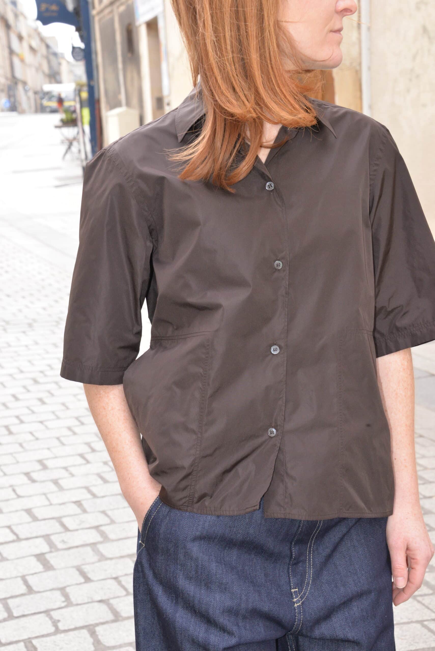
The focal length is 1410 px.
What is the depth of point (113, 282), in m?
1.819
